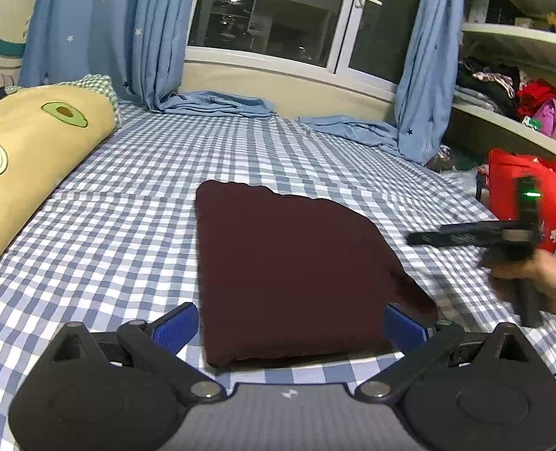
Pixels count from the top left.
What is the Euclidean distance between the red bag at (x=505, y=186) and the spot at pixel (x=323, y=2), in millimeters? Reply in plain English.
Somewhere around 1303 mm.
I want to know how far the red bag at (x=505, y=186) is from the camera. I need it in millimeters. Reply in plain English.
Looks like 702 mm.
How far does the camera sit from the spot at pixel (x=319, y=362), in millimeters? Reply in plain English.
The spot at pixel (x=319, y=362) sits about 275 mm away.
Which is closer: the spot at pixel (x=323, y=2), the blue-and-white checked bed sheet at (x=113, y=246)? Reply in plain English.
I'd say the blue-and-white checked bed sheet at (x=113, y=246).
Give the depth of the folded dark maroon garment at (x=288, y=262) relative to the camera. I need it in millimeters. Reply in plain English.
I'd say 361 mm.
